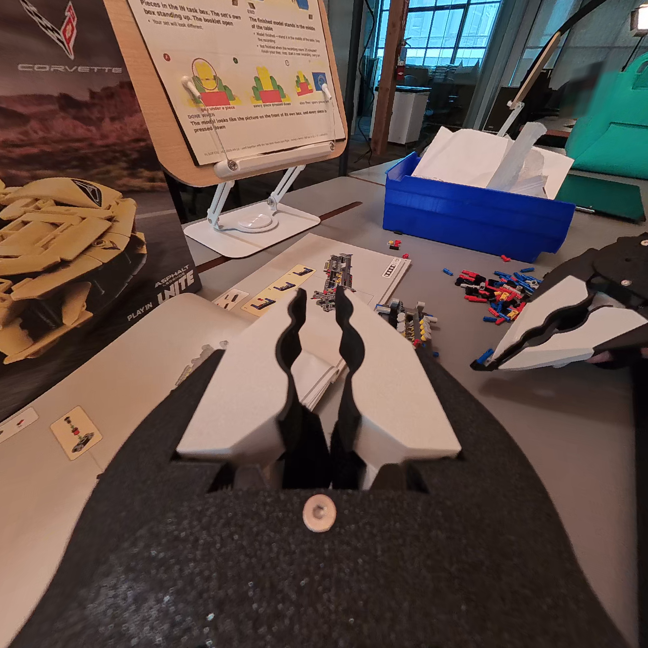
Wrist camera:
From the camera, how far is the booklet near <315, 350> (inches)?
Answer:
11.5
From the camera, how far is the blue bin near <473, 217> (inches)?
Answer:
17.6
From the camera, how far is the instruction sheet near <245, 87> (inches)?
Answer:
13.8
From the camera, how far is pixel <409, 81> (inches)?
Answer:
195.9
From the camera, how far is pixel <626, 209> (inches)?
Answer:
25.8
